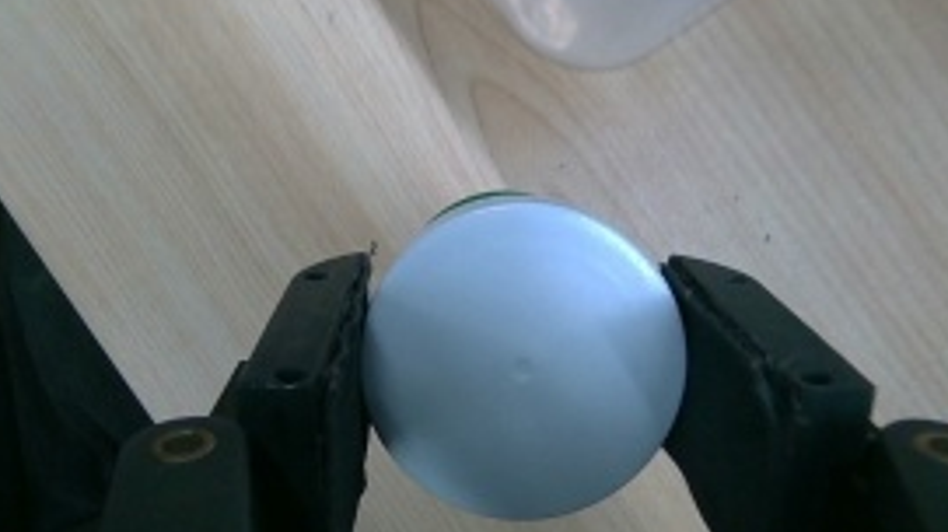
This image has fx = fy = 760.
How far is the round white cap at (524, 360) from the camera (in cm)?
8.7
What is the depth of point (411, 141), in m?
0.216
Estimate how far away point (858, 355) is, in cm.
21.2
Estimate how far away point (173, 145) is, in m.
0.218
